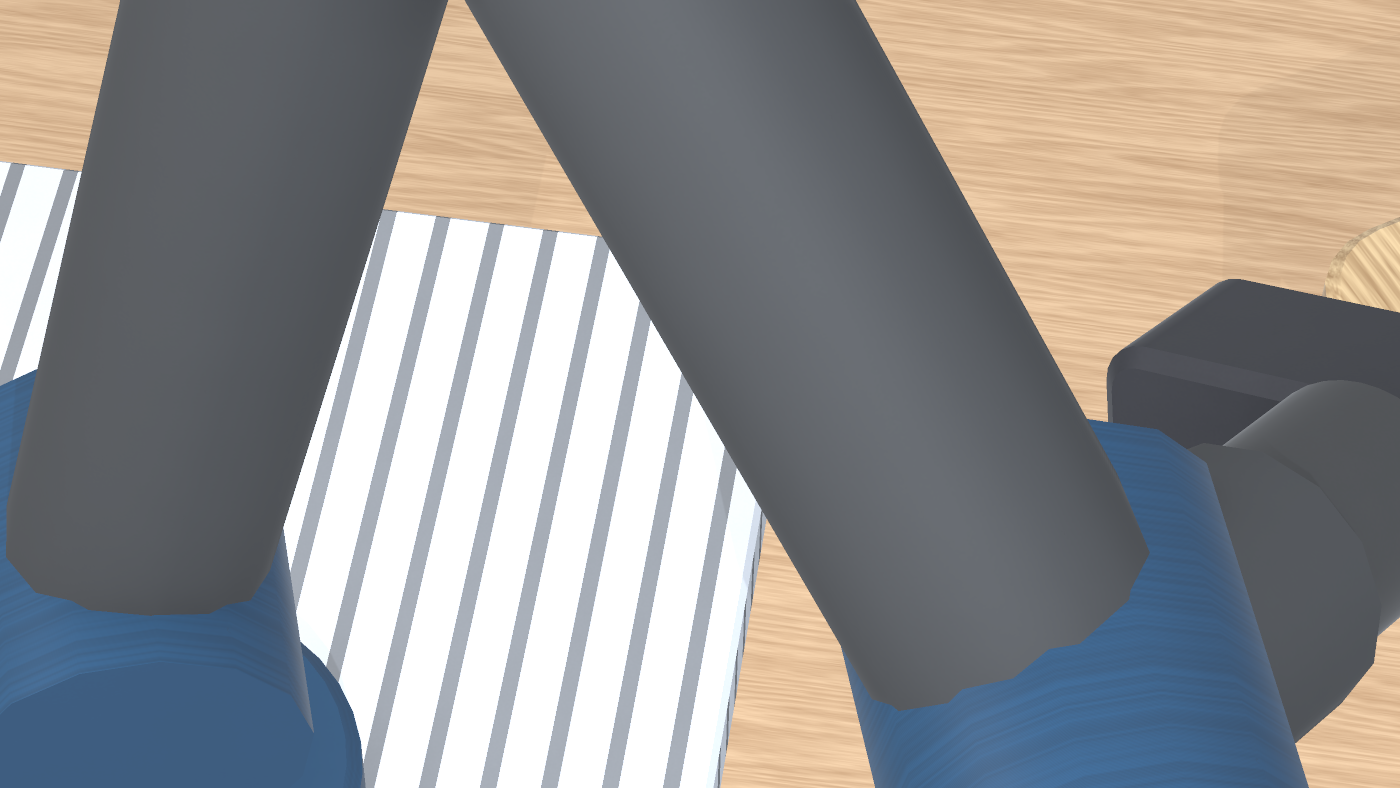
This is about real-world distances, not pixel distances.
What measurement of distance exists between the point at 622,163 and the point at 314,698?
35.6 centimetres

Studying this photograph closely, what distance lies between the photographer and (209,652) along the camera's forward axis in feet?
3.168

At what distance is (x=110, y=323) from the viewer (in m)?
0.895

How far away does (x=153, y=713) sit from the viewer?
0.975 meters

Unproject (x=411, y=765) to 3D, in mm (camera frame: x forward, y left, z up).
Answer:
(1120, 79, -102)

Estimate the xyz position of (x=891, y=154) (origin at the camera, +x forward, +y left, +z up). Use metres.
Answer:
(0.777, -0.036, 0.046)

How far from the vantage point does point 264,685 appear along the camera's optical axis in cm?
97.4

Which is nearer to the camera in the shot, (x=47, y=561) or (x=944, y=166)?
(x=944, y=166)

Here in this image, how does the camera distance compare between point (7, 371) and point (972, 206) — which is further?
point (972, 206)

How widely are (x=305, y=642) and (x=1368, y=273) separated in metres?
0.798

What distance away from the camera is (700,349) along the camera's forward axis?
30.97 inches

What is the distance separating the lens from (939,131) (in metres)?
2.466

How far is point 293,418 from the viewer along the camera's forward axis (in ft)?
3.039

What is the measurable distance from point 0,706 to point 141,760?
0.042 meters

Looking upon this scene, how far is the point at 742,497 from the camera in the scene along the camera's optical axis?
46.23 inches

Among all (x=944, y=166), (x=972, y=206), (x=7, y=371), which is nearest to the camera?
(x=944, y=166)

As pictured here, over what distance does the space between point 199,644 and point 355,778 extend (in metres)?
0.124

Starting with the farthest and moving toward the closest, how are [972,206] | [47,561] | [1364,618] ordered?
[972,206] > [47,561] > [1364,618]

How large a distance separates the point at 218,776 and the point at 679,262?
0.280 metres

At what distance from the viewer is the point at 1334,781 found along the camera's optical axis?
7.207 feet

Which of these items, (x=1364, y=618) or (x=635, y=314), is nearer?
(x=1364, y=618)

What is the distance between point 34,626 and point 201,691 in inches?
1.67

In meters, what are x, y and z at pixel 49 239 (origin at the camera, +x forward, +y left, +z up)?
(1.228, 0.196, 0.046)
